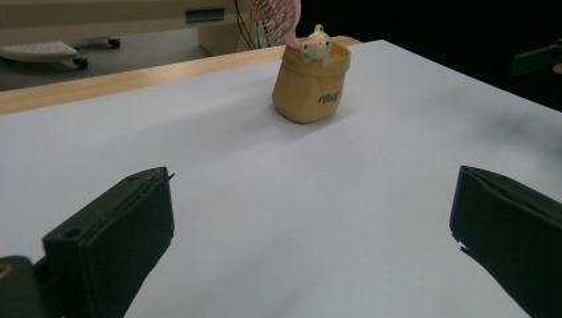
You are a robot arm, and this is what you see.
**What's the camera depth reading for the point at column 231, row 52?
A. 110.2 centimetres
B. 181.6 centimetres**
B

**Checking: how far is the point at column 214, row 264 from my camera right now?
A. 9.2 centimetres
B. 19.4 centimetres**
B

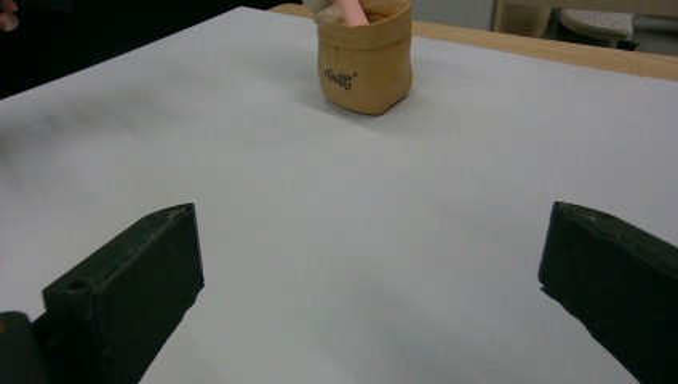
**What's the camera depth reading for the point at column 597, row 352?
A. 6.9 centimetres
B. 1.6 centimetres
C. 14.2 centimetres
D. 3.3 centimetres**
C

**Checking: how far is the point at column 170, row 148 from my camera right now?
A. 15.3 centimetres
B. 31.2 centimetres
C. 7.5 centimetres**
B

